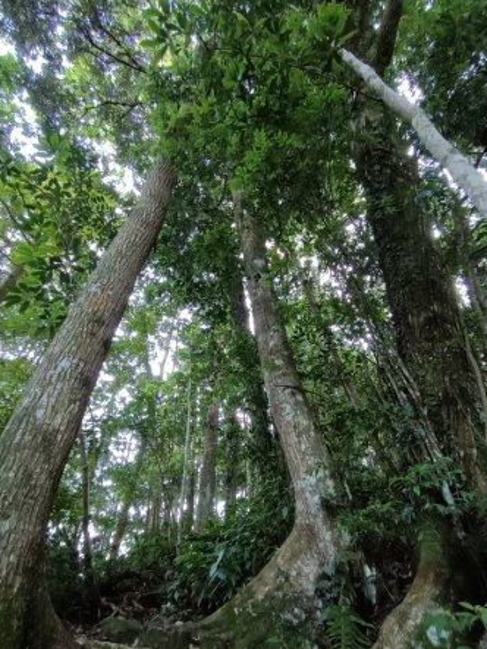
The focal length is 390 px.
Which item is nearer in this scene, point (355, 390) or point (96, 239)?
point (355, 390)

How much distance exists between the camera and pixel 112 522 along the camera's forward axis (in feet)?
26.3

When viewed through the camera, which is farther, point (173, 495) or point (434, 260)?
point (173, 495)

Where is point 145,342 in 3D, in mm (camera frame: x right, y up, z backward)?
(-2758, -546, -11112)

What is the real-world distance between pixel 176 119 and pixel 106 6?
15.9ft

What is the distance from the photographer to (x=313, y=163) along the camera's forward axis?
4.35 metres

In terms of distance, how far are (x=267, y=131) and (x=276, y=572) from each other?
14.0 feet

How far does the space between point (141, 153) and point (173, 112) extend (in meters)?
3.11

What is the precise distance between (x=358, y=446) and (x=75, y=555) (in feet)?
11.6

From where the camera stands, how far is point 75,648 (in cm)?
260

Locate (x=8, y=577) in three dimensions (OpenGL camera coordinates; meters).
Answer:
(-1.56, -1.69, -2.47)

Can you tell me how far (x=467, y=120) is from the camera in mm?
4017

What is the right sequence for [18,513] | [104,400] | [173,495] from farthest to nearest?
[173,495], [104,400], [18,513]

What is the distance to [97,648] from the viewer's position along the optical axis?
272 centimetres

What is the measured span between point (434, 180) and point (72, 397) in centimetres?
394

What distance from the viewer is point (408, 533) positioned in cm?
315

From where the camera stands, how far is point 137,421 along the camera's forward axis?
8238mm

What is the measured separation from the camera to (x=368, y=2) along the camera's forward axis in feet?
20.4

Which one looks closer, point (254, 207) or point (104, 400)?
point (254, 207)

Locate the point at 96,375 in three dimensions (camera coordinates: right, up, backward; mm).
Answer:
(-1452, -521, -3842)

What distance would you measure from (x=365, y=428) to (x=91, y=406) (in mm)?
5440

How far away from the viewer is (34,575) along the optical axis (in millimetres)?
2609

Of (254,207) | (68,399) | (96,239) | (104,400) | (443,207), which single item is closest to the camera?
(68,399)
